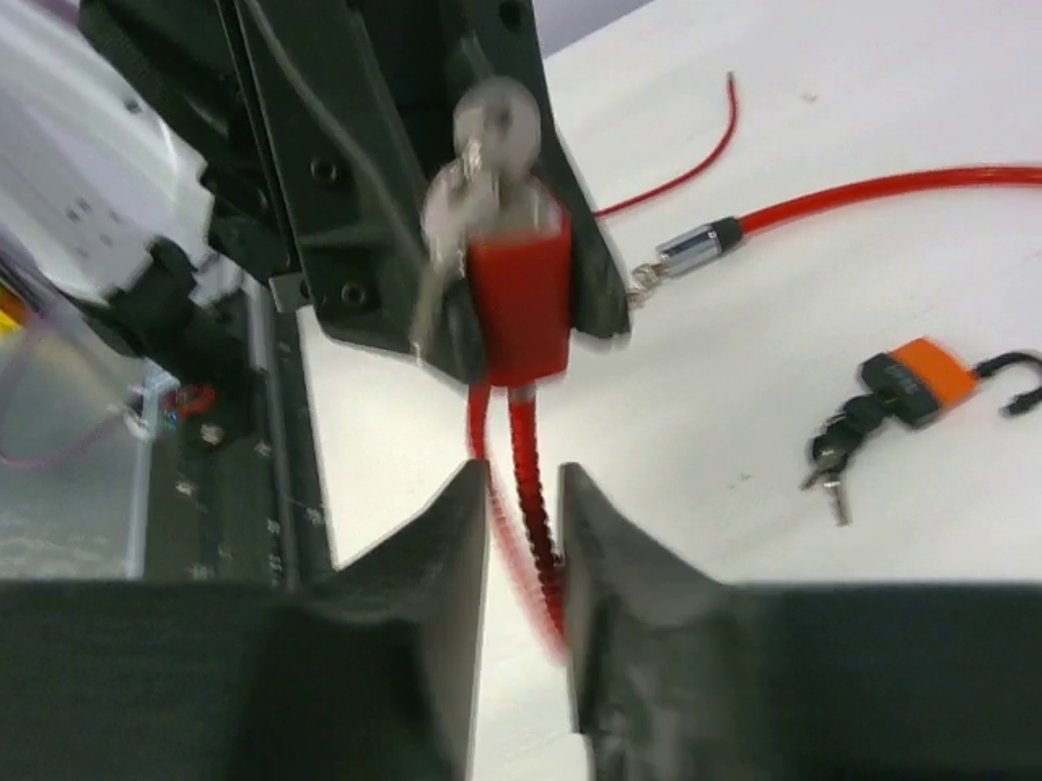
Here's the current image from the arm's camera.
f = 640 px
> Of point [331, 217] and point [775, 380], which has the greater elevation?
point [331, 217]
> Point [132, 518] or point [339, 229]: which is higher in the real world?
point [339, 229]
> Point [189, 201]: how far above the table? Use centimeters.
23.2
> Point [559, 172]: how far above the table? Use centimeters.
28.5
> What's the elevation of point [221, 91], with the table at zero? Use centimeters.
28.0
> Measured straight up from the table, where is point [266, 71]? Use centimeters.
30.5
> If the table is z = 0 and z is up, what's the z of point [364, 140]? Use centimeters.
30.0
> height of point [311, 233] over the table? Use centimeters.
27.5
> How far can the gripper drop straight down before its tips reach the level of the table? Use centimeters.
22.9
